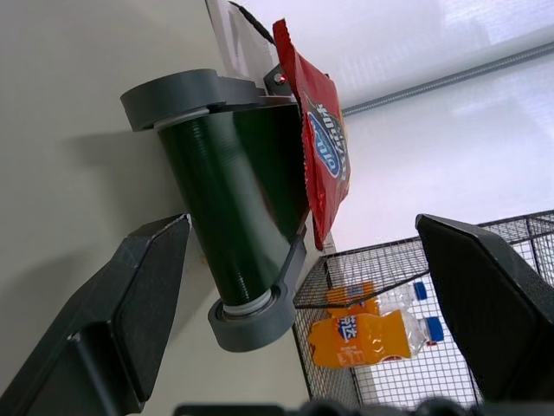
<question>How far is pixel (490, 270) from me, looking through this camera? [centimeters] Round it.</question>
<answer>7 cm</answer>
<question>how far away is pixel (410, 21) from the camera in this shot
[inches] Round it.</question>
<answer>30 in</answer>
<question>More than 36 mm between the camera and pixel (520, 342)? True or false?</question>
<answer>true</answer>
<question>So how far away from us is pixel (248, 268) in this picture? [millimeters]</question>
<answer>146 mm</answer>
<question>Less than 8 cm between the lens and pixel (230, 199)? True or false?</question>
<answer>false</answer>
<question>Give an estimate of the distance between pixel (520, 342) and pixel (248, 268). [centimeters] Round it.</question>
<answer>10 cm</answer>
